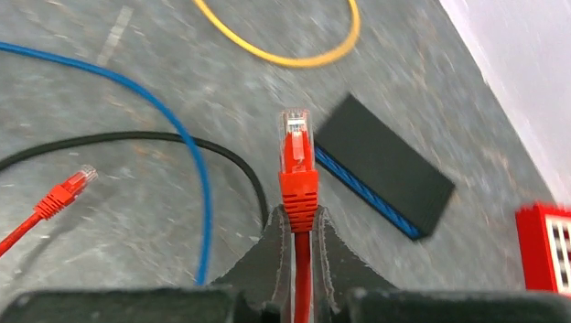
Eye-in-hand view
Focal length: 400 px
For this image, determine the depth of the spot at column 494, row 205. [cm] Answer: Close to 41.1 cm.
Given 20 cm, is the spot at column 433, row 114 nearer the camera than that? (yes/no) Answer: no
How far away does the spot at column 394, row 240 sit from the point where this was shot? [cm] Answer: 36.0 cm from the camera.
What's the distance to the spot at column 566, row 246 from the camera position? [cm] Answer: Roughly 37.9 cm from the viewpoint.
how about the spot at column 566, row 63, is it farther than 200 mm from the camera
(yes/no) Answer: yes
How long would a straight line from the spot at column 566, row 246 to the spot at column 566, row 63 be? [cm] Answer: I get 19.5 cm.
